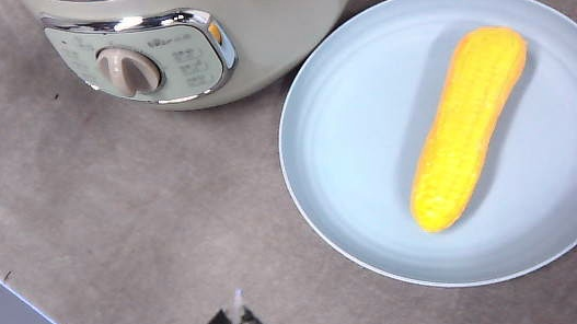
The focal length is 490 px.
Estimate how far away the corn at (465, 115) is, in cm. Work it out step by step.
True span ~ 13.0 cm
Edge pixels: (421, 226), (502, 27)
Span in pixels = sqrt((502 - 421)**2 + (226 - 27)**2) = 215 px
Distance = focal length * true span / span in pixels = 490 * 13.0 / 215 = 29.6 cm
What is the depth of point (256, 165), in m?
0.358
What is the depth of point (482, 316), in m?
0.288
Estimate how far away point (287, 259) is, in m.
0.331
